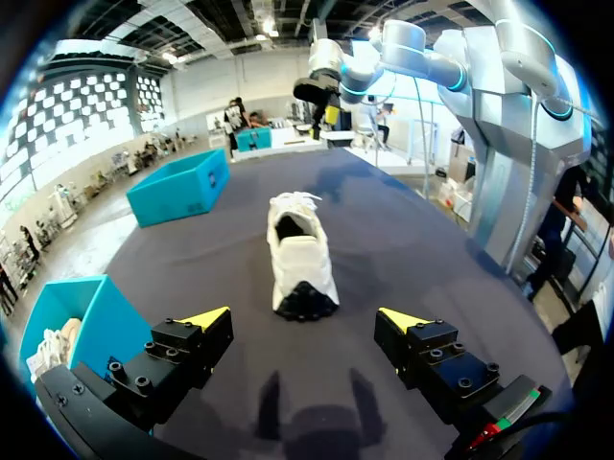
Is pixel (357, 267) nearer to the camera than pixel (365, 198), or the other way round?
pixel (357, 267)

Find the distance between pixel (220, 215) and the camera. (in m)
0.545

Range to pixel (417, 138), in m?
2.868

what depth is pixel (189, 251) at
(in m)
0.410

I'd like to know which is nearer the camera: pixel (378, 228) or pixel (192, 116).
pixel (378, 228)

